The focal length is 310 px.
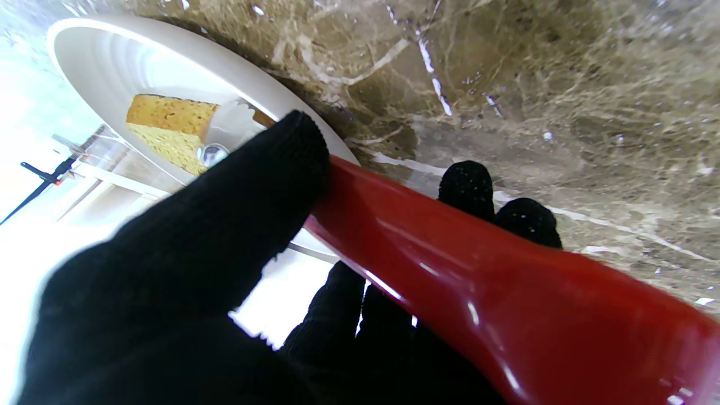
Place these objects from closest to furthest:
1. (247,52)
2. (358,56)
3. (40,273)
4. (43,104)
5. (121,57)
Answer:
(358,56) → (247,52) → (121,57) → (43,104) → (40,273)

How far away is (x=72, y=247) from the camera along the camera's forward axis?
2.342 feet

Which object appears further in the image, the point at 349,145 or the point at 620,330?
the point at 349,145

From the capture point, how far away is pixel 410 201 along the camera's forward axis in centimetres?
9.2

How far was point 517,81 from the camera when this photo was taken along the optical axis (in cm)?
12.2

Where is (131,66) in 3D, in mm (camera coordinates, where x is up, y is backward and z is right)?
(96, -207, -158)

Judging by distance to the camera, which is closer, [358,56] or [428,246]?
[428,246]

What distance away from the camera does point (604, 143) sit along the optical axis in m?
0.129

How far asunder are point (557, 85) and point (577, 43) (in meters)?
0.018

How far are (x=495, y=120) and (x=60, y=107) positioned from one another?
565 millimetres

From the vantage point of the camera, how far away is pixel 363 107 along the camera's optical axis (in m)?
0.171

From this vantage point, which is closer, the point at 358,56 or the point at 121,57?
the point at 358,56

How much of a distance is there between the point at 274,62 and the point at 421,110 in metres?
0.086

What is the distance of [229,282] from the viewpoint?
61mm

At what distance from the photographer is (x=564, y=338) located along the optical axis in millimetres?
69

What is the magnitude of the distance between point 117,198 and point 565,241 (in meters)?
0.966

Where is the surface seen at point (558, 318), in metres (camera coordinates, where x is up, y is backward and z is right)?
(-0.025, -0.070, 0.044)

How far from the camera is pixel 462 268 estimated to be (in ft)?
0.258

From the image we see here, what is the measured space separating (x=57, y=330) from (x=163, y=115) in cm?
21.9

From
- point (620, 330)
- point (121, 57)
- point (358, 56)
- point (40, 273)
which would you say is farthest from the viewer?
point (40, 273)

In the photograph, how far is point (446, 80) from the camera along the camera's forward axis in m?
0.136

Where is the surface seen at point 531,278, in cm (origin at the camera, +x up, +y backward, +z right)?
(-1.7, -7.4, 4.0)
